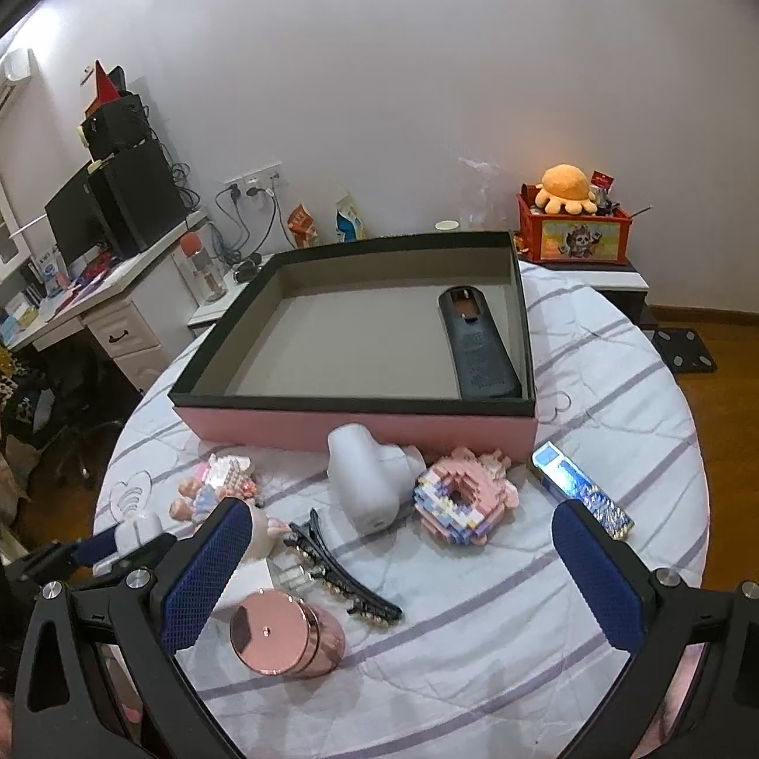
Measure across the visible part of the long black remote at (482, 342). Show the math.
Physical span ~ 4.3 cm
Edge pixels: (451, 350), (500, 339)
Span in pixels = sqrt((500 - 451)**2 + (350 - 339)**2) = 50 px
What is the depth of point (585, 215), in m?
0.821
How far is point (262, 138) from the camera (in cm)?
91.5
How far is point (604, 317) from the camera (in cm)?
30.1
